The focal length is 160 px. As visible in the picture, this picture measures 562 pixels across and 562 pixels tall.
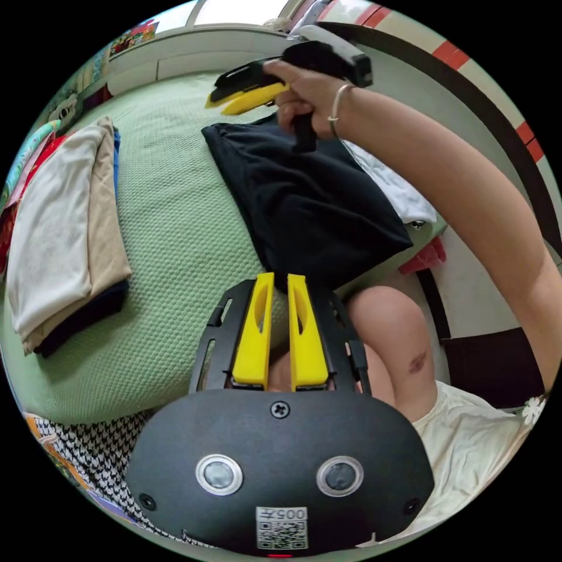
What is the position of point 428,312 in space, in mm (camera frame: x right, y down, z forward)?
(1383, 257, 1187)

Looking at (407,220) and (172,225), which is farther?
(407,220)

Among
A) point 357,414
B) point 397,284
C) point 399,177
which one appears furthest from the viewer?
point 397,284

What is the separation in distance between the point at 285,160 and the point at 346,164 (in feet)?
0.52

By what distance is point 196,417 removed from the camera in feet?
0.14

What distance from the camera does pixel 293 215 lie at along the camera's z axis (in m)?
0.23

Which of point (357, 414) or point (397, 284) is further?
point (397, 284)

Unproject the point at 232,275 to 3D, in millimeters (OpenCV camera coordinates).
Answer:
(-65, -12, 204)

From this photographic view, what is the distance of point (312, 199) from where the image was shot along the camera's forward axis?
0.24m

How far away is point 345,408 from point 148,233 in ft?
0.89

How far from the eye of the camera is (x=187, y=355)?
0.581 ft

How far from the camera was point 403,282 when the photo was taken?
112.8 cm

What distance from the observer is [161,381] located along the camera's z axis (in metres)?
0.16

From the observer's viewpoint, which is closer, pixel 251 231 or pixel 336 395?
pixel 336 395

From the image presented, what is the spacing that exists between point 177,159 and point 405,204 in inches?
19.46

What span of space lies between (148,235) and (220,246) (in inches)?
4.30

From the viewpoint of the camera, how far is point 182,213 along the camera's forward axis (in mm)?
196

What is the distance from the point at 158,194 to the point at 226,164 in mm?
119

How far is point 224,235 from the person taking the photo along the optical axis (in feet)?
0.68

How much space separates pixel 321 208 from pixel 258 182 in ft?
0.34

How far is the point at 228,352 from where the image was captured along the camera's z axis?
71 mm

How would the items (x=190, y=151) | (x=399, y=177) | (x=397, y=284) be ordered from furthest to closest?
(x=397, y=284), (x=399, y=177), (x=190, y=151)

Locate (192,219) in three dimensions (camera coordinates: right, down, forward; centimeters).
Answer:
(-12.6, -9.0, 19.8)
